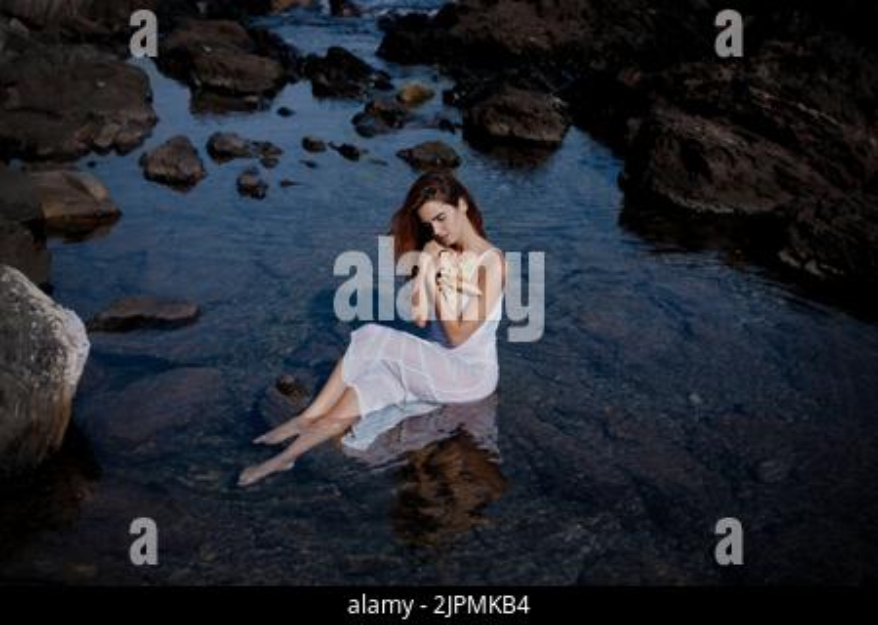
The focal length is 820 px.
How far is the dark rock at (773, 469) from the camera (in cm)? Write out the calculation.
Edge pixels: (756, 470), (790, 470)
Actual size ~ 24.1 cm
Apparent size = 790 - 756 = 34 px
Depth = focal length * actual size / apparent size = 820 * 24.1 / 34 = 581.2 cm
